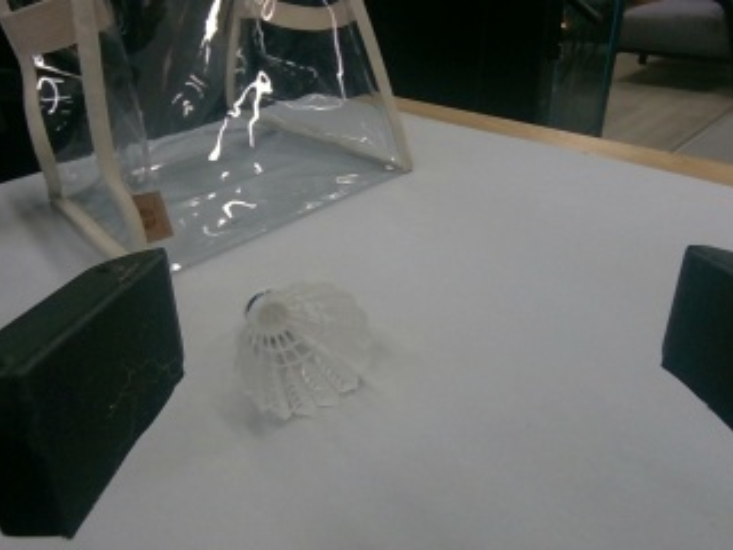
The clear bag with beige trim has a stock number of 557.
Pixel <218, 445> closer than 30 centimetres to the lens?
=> yes
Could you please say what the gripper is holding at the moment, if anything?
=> The gripper isn't holding anything, as its jaws are open and apart.
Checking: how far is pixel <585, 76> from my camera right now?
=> ~174.2 centimetres
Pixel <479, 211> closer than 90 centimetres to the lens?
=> yes
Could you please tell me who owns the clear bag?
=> I'm sorry, but I can't tell from the photo who owns the clear bag.
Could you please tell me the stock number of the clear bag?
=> The stock number of the clear bag is 557.
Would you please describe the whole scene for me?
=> A white shuttlecock lies on a white tabletop between two dark gripper jaws. Behind it stands a clear bag with beige trim and a small brown tag. In the background, there is a dark area and part of a grey seat over a light floor.
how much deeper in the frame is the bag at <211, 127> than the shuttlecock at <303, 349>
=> ~25.5 centimetres
